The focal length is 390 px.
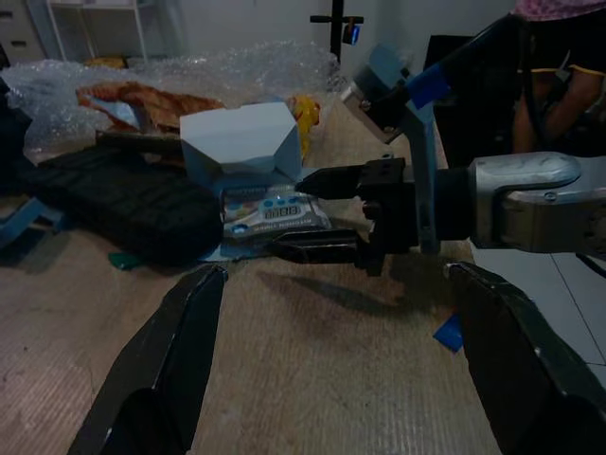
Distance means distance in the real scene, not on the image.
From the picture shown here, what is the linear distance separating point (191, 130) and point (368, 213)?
179 mm

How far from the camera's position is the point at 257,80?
41.6 centimetres

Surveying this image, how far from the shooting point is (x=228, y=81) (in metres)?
0.41

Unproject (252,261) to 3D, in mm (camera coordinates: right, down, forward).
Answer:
(-41, 25, 297)

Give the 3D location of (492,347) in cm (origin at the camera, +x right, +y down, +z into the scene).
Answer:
(4.0, 2.6, 8.2)

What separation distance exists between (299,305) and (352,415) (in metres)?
0.08

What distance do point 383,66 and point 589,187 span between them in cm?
12.9

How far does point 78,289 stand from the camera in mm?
274

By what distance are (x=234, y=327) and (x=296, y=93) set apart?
0.29 m

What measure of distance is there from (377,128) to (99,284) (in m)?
0.22

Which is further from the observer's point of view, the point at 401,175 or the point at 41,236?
the point at 41,236

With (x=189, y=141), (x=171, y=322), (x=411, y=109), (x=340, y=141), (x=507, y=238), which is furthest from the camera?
(x=340, y=141)

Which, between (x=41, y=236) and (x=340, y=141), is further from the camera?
(x=340, y=141)

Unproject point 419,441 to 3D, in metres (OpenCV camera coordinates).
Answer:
(0.056, 0.105, 0.190)

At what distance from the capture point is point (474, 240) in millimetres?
250

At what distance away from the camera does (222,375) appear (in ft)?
0.71

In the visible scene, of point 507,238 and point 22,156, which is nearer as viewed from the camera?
point 507,238

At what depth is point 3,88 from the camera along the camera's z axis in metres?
0.35

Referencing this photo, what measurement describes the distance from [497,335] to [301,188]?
0.26 meters

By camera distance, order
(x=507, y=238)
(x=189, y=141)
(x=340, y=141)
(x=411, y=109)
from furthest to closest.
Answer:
(x=340, y=141) → (x=189, y=141) → (x=507, y=238) → (x=411, y=109)

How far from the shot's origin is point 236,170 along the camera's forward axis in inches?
12.65

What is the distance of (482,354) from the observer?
8.6cm

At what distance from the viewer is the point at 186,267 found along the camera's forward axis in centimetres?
29.3
